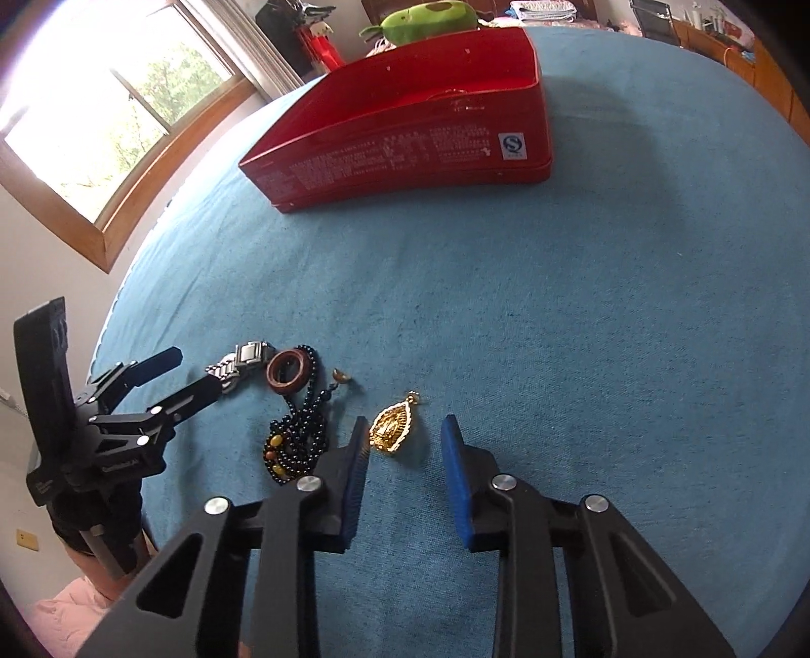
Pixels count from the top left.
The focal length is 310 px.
Prompt: Right or left? Which way must the blue cloth located at (x=608, y=323) be moved for it to appear horizontally centred in the photo?
Response: left

Prompt: Can you tell me if the blue cloth located at (x=608, y=323) is right or left of the gold charm located at (x=392, y=423) in this shot?
Response: right

Prompt: Relative to the gold charm located at (x=392, y=423), is the blue cloth located at (x=608, y=323) up or down in the image?
Response: up

